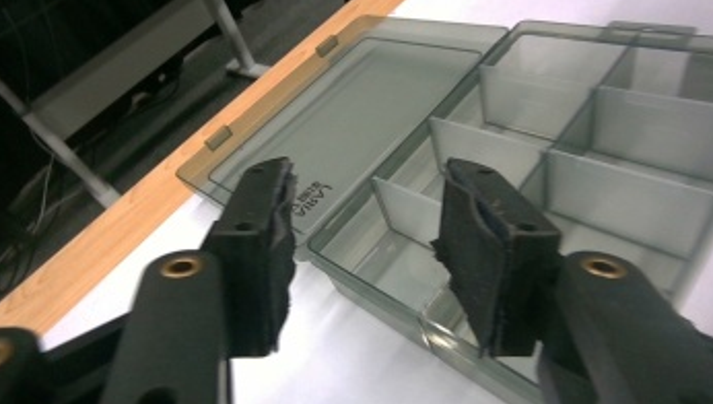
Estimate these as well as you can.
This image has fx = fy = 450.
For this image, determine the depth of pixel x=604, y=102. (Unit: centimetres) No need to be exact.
Approx. 22 cm.
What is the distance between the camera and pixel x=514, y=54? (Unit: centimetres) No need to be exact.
Approx. 28 cm.
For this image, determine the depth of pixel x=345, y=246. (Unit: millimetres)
Approx. 243 mm.
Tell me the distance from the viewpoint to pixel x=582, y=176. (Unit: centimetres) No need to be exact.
Approx. 20 cm.
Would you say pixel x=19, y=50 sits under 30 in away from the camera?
No.
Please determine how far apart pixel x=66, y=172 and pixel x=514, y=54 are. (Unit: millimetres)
Approx. 1937 mm.
